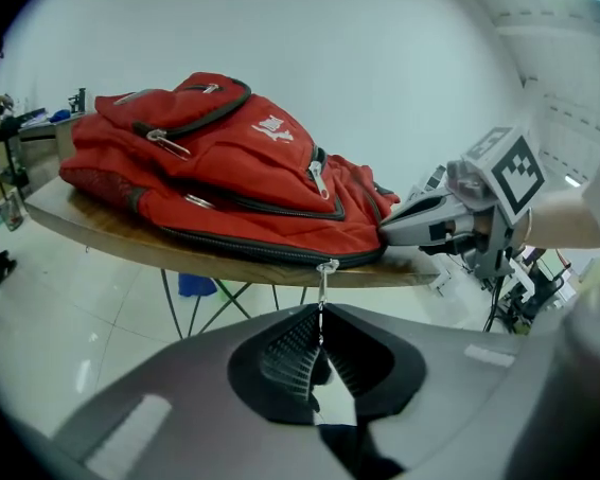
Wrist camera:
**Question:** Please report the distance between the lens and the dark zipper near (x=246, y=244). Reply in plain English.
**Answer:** Around 11.2 centimetres.

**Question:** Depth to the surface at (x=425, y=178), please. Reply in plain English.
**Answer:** Close to 111.6 centimetres.

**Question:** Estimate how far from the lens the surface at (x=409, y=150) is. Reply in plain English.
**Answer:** 95.0 centimetres, roughly.

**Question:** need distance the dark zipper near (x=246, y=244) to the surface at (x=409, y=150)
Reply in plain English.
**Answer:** They're about 138.7 centimetres apart.

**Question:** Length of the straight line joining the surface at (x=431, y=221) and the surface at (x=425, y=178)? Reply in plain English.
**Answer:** Close to 149.1 centimetres.

